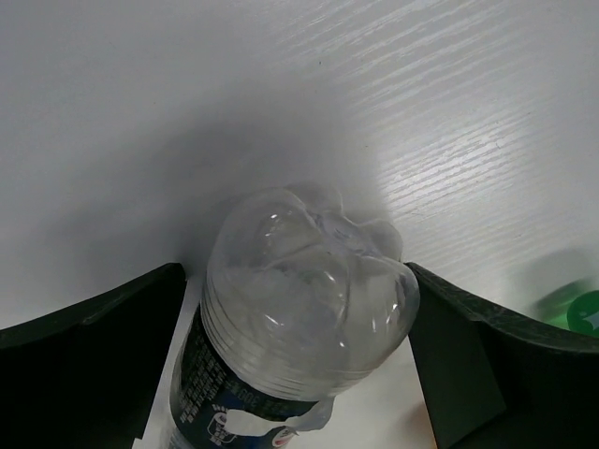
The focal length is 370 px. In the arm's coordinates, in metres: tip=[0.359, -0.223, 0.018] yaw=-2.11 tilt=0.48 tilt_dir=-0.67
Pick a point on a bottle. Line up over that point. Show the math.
Bottle: pixel (311, 296)
Going straight down, the gripper lands at: (287, 269)
Offset right in the picture: about 0.006 m
Offset up in the picture: about 0.016 m (measured in the arm's xy plane; from this camera angle, the point appears below the landing spot)
Picture right, in the arm's axes = (cos(yaw), sin(yaw)) = (cos(-2.11), sin(-2.11)) = (-0.513, -0.858)
Picture up, in the arm's axes = (-sin(yaw), cos(yaw)) = (0.858, -0.513)
Move = offset right * picture right + offset up * picture up = 0.006 * (-0.513, -0.858) + 0.016 * (0.858, -0.513) = (0.011, -0.013) m
Target = tip + move = (0.359, -0.223) + (0.011, -0.013) = (0.370, -0.236) m
Distance to move = sqrt(0.011^2 + (-0.013)^2) = 0.017 m
Already lined up (within 0.02 m)? 0.017 < 0.02, so yes
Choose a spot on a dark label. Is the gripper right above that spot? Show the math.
Dark label: pixel (207, 388)
Going straight down, the gripper lands at: (287, 269)
Offset right in the picture: about -0.027 m
Offset up in the picture: about -0.016 m
Picture right, in the arm's axes = (cos(yaw), sin(yaw)) = (cos(-2.11), sin(-2.11)) = (-0.513, -0.858)
Picture up, in the arm's axes = (-sin(yaw), cos(yaw)) = (0.858, -0.513)
Move = offset right * picture right + offset up * picture up = -0.027 * (-0.513, -0.858) + (-0.016) * (0.858, -0.513) = (0.000, 0.031) m
Target = tip + move = (0.359, -0.223) + (0.000, 0.031) = (0.359, -0.192) m
Distance to move = sqrt(0.000^2 + 0.031^2) = 0.031 m
Lined up (within 0.02 m)? 0.031 >= 0.02, so no
